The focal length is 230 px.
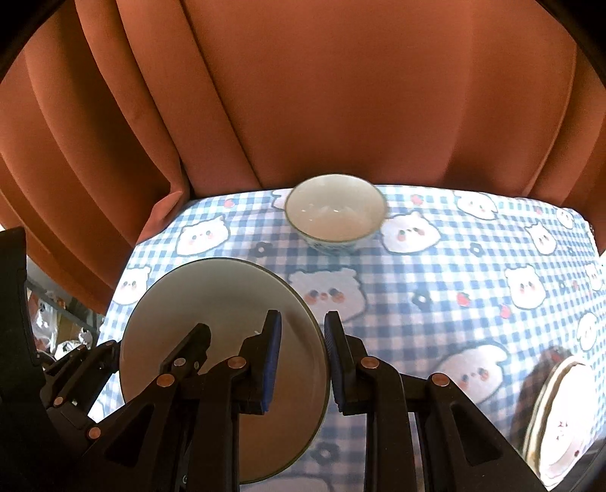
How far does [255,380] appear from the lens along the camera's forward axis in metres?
0.070

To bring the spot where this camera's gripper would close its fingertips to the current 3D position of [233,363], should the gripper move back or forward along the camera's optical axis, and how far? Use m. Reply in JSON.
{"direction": "back", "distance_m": 0.056}

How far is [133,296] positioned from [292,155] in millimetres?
358

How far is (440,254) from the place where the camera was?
296mm

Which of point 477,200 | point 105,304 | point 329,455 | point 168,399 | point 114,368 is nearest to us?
point 168,399

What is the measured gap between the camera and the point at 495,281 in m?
0.256

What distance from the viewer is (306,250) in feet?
1.075

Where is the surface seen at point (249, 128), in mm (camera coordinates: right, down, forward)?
(-79, -199, 307)

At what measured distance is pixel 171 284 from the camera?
0.412 feet

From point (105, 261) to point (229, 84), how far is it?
0.577 metres

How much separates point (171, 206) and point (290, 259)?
0.797 feet

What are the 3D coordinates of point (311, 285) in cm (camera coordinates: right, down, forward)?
(1.2, 3.3, 29.5)

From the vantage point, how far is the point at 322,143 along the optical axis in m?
0.332

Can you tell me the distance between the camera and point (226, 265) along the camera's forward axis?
0.422ft

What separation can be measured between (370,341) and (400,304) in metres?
0.060

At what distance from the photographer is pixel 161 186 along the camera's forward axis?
44.2 centimetres

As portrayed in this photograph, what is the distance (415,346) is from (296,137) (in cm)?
33.3

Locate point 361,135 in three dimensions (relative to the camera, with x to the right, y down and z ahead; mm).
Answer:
(93, -190, 313)

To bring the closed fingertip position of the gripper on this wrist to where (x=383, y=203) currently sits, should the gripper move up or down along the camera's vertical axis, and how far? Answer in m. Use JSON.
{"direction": "up", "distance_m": 0.107}

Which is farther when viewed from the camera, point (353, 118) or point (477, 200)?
point (477, 200)

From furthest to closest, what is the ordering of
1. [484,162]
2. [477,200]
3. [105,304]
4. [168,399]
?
[105,304] > [477,200] > [484,162] > [168,399]

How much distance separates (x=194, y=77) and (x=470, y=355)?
0.496 meters

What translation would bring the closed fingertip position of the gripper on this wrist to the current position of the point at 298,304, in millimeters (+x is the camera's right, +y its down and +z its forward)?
(-2, -15, -19)

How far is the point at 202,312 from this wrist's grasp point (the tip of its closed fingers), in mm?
67

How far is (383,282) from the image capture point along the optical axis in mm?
285

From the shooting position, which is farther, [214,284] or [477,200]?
[477,200]

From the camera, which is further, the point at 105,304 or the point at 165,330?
the point at 105,304
